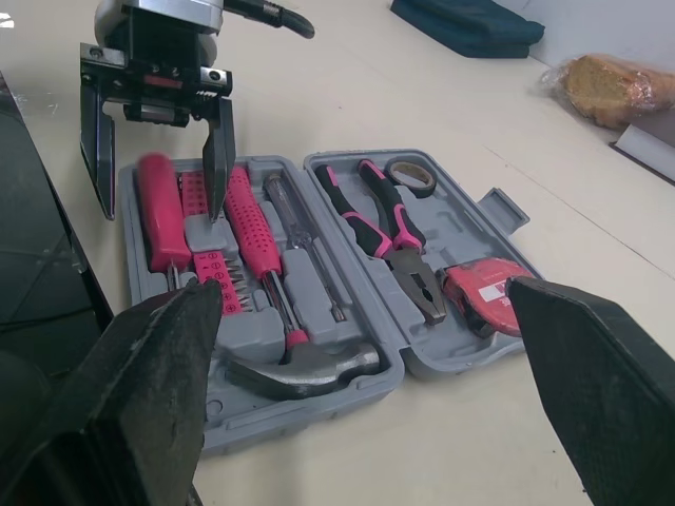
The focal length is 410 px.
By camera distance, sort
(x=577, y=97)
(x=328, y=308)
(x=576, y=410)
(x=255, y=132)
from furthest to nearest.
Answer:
(x=577, y=97)
(x=255, y=132)
(x=328, y=308)
(x=576, y=410)

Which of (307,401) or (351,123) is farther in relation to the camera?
(351,123)

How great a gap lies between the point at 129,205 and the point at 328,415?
0.565 feet

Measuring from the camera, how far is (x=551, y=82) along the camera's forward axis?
2.273 feet

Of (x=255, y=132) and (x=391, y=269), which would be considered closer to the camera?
(x=391, y=269)

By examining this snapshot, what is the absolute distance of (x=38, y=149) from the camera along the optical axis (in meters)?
0.301

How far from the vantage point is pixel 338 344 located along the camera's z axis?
0.741ft

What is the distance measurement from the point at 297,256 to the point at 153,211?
8.8 cm

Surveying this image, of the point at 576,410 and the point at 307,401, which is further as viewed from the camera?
the point at 307,401

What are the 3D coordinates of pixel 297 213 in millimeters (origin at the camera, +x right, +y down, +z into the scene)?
(-26, -29, 286)

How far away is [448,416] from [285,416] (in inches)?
3.61

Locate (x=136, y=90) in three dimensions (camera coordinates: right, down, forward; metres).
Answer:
(-0.110, -0.091, 0.229)

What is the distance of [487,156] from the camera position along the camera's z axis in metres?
0.456

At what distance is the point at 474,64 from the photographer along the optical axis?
26.98 inches

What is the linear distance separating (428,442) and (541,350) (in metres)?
0.147

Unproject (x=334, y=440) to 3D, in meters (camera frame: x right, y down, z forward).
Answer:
(-0.001, 0.089, 0.201)

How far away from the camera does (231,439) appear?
174mm

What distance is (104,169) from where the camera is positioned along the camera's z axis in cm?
22.2

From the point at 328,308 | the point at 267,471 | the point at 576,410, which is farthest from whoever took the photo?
the point at 328,308

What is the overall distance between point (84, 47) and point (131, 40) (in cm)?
2.4

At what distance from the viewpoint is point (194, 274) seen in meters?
0.230

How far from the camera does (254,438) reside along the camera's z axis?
0.183 metres

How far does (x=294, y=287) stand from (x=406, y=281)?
7.0 centimetres
